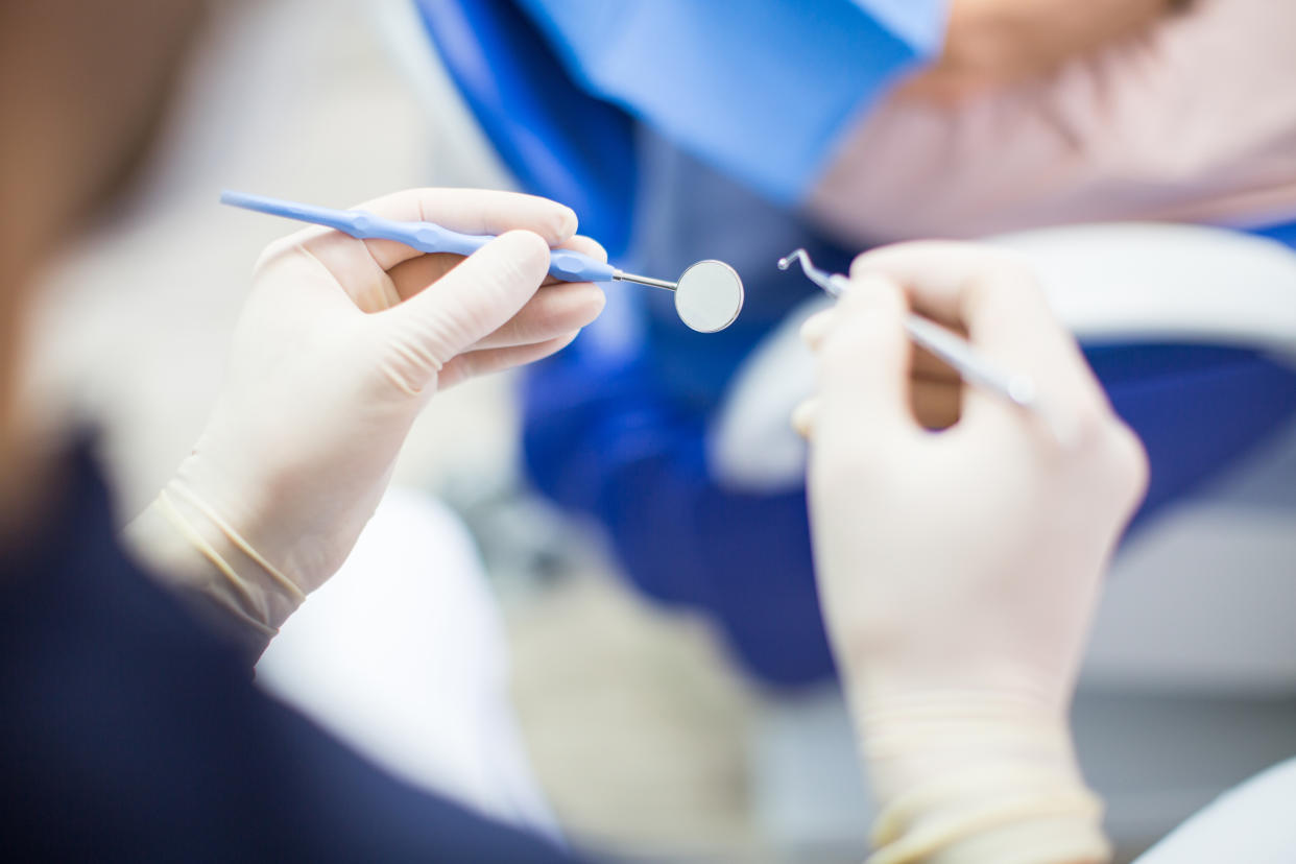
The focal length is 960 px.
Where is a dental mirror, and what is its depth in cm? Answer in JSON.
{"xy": [701, 294], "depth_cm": 30.1}
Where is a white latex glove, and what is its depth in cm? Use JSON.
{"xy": [349, 387], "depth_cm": 29.2}
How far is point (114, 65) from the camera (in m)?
0.22
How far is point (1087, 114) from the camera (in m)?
0.40
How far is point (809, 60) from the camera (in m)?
0.37
